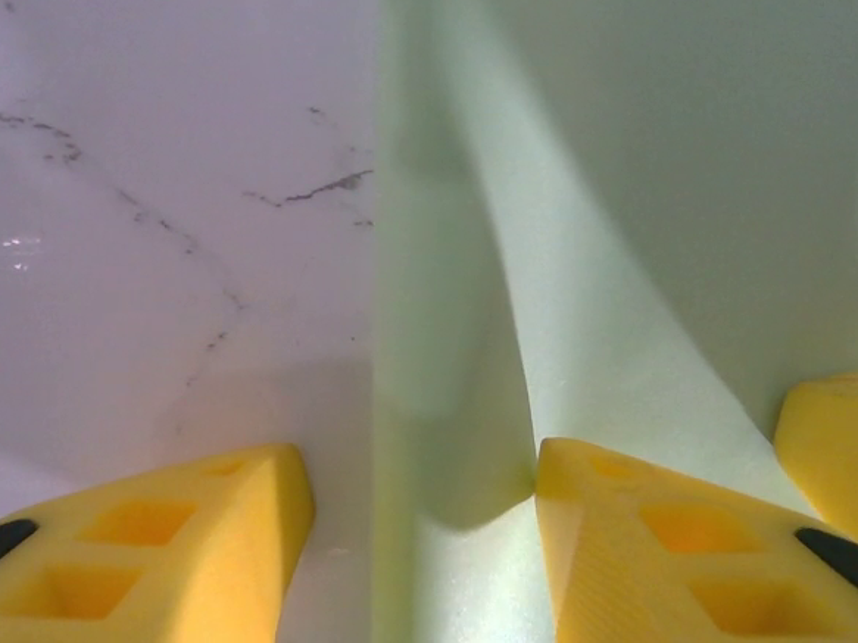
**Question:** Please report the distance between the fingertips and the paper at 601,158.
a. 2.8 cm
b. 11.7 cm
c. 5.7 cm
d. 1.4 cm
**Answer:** c.

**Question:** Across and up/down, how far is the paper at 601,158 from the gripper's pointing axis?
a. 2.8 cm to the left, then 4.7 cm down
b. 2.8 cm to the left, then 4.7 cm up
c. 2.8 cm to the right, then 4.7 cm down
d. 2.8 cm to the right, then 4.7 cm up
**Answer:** d.

